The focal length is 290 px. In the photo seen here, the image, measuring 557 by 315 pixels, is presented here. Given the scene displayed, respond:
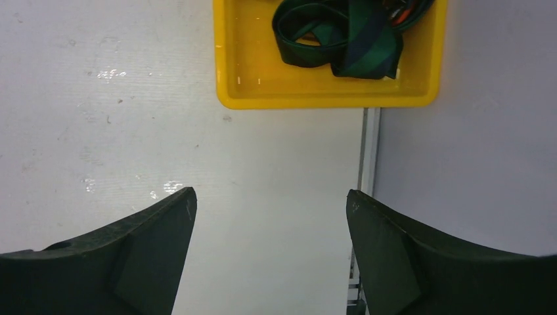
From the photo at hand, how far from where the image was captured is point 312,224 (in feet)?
1.351

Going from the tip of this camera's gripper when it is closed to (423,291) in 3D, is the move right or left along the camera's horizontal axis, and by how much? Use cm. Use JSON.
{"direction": "right", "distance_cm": 4.0}

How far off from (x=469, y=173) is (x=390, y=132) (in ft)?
0.494

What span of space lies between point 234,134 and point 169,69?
0.111 meters

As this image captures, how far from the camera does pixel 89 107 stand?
34.7 centimetres

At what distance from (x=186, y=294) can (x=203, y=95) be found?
0.289m

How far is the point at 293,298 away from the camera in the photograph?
1.430 ft

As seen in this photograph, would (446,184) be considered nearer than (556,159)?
No

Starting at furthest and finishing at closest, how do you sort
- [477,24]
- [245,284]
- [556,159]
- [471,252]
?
1. [245,284]
2. [477,24]
3. [556,159]
4. [471,252]

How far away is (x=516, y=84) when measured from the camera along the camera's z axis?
0.216 m

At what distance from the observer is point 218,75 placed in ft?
0.966

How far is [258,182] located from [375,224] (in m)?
0.292

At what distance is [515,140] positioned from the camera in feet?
0.712

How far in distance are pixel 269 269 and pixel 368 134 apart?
24.2 centimetres

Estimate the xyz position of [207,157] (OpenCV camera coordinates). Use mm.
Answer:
(-90, 1, 376)

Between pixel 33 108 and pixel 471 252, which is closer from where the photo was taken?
pixel 471 252

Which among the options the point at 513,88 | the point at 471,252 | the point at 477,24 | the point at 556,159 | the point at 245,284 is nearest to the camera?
the point at 471,252

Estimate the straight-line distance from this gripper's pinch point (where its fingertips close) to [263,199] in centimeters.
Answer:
25.0

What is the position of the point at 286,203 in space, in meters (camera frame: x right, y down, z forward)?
(0.014, 0.064, 0.401)

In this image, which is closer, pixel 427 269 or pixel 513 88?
pixel 427 269

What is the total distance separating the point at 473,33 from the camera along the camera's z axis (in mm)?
258

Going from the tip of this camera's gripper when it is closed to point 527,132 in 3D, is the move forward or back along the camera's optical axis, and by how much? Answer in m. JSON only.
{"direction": "forward", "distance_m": 0.058}

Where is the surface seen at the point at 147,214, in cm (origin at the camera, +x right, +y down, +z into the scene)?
(-4.5, 2.0, 9.9)

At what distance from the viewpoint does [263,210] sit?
40.0 cm

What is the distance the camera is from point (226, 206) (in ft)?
1.288

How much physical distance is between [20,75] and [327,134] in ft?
1.246

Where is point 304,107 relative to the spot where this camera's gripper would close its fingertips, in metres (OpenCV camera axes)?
(0.034, -0.073, 0.164)
